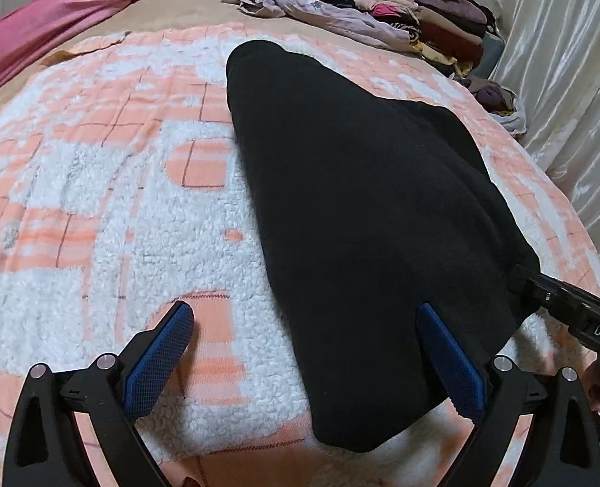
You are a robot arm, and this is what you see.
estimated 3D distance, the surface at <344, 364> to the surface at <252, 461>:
0.060 meters.
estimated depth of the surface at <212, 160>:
0.183 meters.
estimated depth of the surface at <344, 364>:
0.101 meters.
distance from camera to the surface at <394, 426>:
0.087 meters.
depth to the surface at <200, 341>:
0.116 meters.
